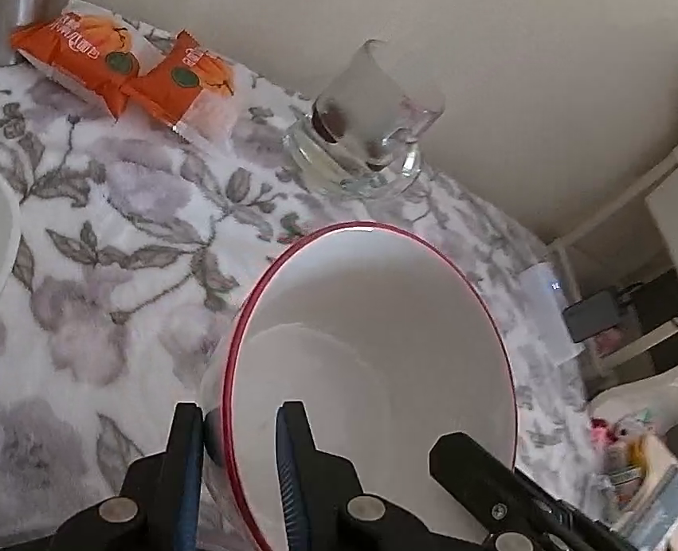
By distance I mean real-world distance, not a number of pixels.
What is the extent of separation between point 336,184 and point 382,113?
76 mm

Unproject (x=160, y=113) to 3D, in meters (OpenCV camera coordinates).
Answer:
(-0.116, -0.111, 0.301)

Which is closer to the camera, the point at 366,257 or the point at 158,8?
the point at 366,257

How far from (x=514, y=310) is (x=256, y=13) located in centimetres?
39.9

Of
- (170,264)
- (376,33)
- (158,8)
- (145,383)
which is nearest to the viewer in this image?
(145,383)

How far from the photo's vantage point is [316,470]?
0.301 ft

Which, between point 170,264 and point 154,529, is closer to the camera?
point 154,529

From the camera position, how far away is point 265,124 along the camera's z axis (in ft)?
1.308

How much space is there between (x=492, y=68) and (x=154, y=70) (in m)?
0.364

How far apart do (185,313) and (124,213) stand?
0.072 meters

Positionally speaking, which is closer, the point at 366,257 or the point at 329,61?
the point at 366,257

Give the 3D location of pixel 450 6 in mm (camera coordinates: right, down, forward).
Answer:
(123, -264, 428)

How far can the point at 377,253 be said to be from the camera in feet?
0.549

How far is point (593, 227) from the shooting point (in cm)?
66.4

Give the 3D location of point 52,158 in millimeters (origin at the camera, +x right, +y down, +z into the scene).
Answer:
(-165, -72, 246)

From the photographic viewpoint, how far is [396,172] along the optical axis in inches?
14.32

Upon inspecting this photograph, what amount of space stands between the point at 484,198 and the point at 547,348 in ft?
0.724

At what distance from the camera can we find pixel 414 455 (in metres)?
0.176

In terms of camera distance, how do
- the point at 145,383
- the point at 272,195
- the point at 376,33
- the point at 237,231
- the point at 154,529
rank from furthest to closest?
the point at 376,33 > the point at 272,195 > the point at 237,231 > the point at 145,383 > the point at 154,529

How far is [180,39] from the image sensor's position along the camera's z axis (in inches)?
13.26

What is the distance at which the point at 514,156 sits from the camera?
59.0 cm

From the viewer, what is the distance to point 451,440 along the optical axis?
16.2 cm

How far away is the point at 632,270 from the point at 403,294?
2.610 ft
